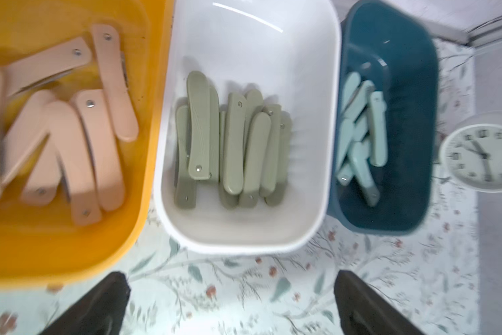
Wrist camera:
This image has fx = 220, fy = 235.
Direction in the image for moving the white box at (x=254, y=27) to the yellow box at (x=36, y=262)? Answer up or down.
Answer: down
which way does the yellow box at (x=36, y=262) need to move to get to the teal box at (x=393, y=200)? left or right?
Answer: right
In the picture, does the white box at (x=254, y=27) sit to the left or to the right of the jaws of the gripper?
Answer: right
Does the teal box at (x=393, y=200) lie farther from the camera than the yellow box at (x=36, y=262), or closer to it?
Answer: farther
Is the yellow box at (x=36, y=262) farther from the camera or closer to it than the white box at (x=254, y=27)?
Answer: closer
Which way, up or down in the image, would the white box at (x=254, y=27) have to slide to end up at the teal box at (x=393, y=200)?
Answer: down
